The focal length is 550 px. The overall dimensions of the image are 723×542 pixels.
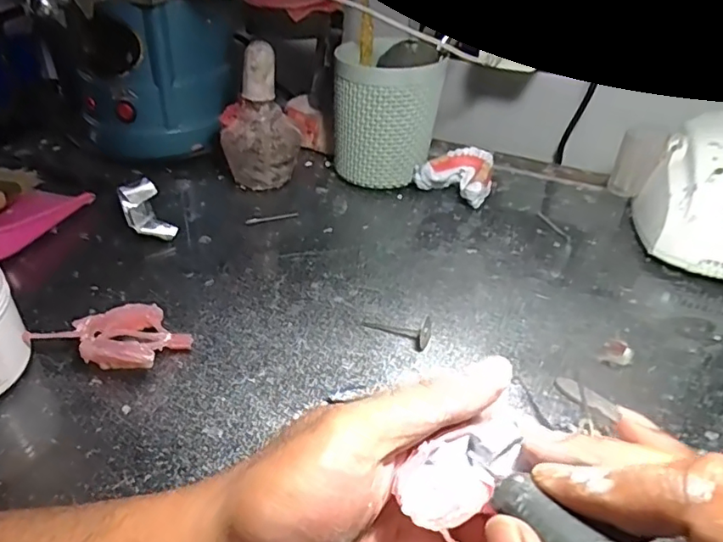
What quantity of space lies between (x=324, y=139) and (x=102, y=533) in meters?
0.483

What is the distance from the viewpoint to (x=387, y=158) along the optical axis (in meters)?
0.514

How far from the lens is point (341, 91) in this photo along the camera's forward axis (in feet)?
1.643

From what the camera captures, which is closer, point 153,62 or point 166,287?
point 166,287

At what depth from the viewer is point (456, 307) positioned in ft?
1.322

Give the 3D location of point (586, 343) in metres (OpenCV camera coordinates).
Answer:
(0.143, 0.050, 0.381)

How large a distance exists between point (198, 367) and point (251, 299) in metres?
0.074

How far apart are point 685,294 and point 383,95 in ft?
0.892

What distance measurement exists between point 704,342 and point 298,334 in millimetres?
264

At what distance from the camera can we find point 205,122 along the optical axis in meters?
0.567

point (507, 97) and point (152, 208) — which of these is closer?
point (152, 208)

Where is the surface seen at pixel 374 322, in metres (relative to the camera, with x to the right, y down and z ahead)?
(0.007, 0.036, 0.380)

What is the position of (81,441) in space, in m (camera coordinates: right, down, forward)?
(-0.155, 0.094, 0.276)

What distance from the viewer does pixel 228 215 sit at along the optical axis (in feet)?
1.614

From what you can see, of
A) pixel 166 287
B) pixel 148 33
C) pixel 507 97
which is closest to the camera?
pixel 166 287

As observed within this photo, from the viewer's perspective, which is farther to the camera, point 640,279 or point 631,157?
point 631,157

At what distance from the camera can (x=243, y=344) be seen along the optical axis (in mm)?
351

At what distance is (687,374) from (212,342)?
0.972ft

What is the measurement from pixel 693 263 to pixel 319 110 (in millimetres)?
356

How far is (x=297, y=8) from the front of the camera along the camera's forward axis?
0.470 metres

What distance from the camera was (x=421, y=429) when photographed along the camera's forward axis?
0.609ft

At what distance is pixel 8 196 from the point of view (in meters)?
0.450

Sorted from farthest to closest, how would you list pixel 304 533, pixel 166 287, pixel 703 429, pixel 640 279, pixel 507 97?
pixel 507 97
pixel 640 279
pixel 166 287
pixel 703 429
pixel 304 533
